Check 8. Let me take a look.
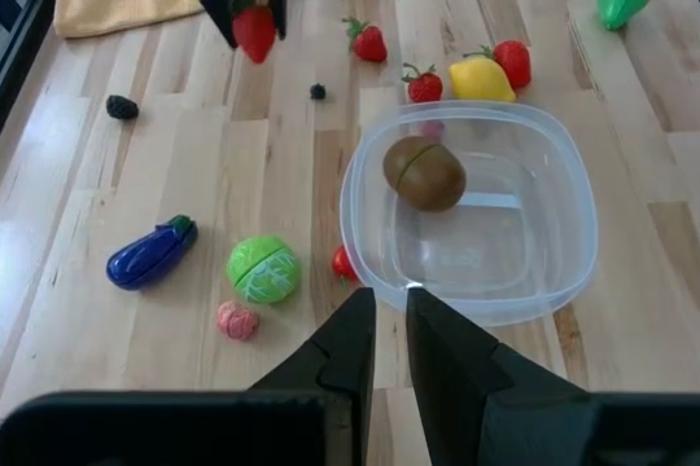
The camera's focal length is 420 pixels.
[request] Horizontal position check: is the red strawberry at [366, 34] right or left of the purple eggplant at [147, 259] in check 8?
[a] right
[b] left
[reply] [a] right
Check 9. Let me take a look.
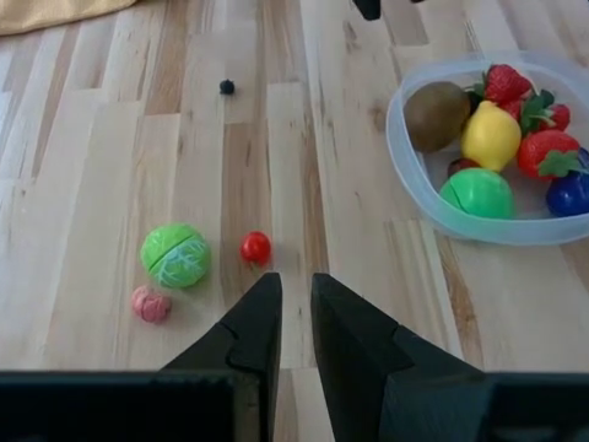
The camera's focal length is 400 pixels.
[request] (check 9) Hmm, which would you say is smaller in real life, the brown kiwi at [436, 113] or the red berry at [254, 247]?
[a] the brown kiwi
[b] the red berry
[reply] [b] the red berry
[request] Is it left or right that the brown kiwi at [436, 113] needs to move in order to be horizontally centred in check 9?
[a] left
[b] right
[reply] [a] left
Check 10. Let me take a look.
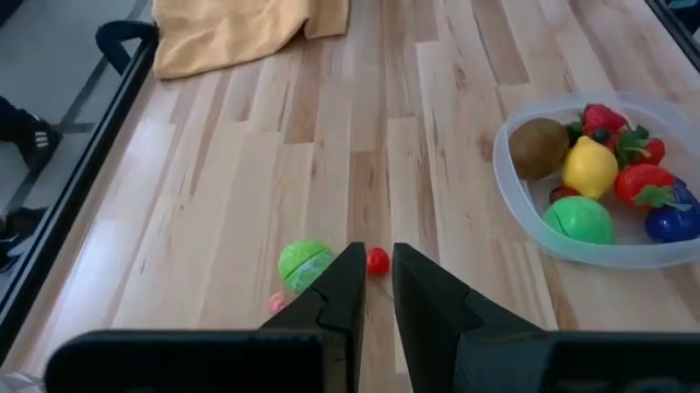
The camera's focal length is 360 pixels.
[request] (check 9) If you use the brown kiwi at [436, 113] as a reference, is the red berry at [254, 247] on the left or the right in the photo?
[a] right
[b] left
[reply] [b] left
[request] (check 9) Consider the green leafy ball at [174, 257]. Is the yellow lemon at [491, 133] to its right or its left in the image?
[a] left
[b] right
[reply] [b] right
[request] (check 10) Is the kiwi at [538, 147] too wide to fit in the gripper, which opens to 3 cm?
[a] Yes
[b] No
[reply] [a] Yes
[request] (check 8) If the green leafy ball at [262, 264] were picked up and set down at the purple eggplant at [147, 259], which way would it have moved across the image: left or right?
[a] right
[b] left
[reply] [b] left
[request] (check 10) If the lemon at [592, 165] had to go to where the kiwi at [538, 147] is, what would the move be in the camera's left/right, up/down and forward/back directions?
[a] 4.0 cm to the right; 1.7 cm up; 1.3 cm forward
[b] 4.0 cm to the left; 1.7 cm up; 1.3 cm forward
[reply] [b] 4.0 cm to the left; 1.7 cm up; 1.3 cm forward
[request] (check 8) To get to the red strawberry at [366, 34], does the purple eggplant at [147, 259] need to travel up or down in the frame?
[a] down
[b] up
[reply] [b] up
